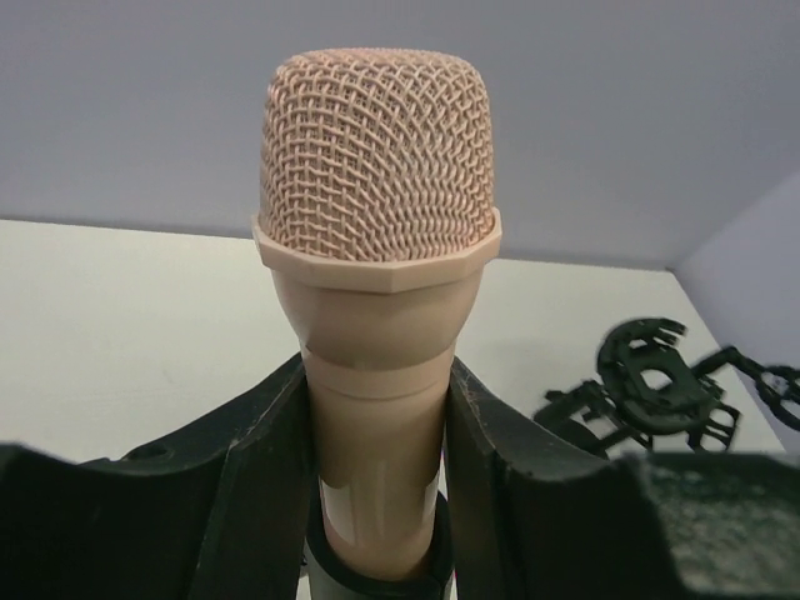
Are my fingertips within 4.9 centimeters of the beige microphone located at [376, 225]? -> no
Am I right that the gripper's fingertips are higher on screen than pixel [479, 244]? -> no
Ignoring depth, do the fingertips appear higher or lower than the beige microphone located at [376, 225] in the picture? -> lower
